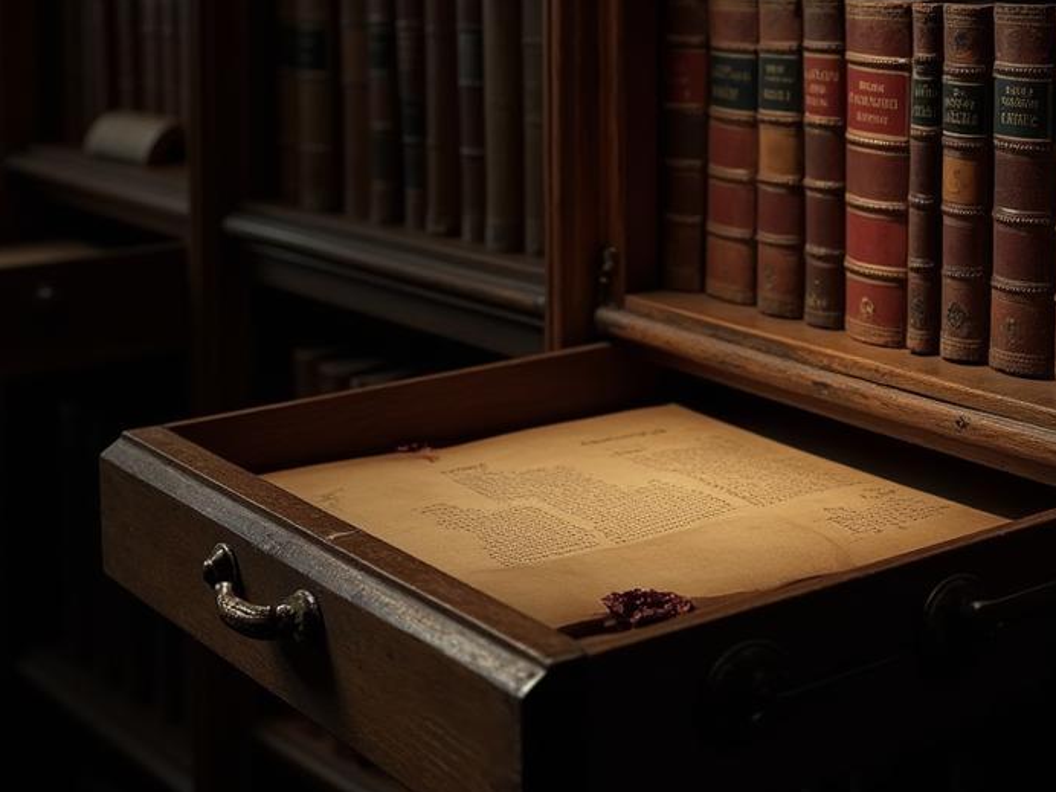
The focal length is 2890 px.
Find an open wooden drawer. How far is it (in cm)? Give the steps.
Location: (579, 688)
Opposite edges: (110, 563), (1055, 666)
Apparent size = sqrt((1055 - 110)^2 + (666 - 563)^2) = 951 px
True size ≈ 53.5 cm
Depth = focal length * true size / apparent size = 2890 * 53.5 / 951 = 162.6 cm
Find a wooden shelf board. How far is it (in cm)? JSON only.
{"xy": [879, 386], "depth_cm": 187.7}
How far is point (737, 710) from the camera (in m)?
1.56
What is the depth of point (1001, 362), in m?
1.85
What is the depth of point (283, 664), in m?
1.70
